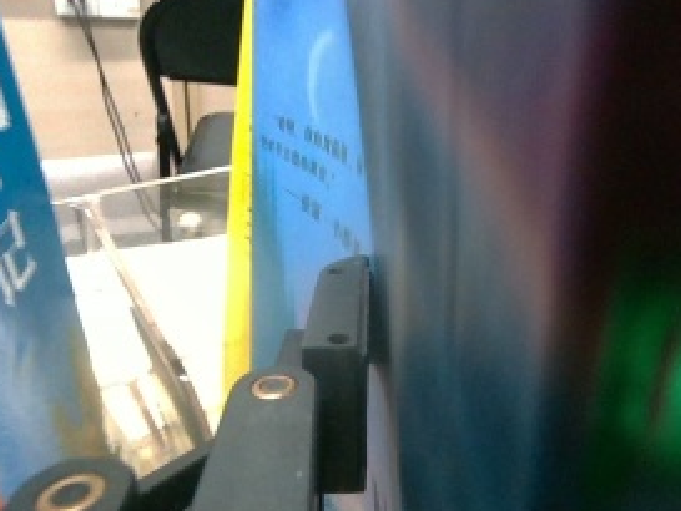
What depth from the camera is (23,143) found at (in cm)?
17.7

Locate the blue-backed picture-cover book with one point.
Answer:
[303,155]

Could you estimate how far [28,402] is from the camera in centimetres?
17.1

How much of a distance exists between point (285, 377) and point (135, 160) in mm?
1435

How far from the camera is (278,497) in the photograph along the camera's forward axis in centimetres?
5.2

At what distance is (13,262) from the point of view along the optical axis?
0.17 meters

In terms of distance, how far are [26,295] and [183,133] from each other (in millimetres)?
1356

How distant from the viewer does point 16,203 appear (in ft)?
0.56

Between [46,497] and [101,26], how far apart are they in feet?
4.56

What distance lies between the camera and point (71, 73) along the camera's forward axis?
1268mm

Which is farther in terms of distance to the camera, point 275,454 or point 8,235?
point 8,235

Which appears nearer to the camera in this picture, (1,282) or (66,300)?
(1,282)

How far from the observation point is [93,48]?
1.25m

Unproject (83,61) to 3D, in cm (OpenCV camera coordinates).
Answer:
(-57.6, -43.8, 125.8)

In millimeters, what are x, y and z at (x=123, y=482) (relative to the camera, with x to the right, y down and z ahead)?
(-22, 23, 56)

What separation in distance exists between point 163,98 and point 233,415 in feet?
3.29

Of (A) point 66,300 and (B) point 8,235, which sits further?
(A) point 66,300

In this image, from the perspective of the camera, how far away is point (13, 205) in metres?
0.17
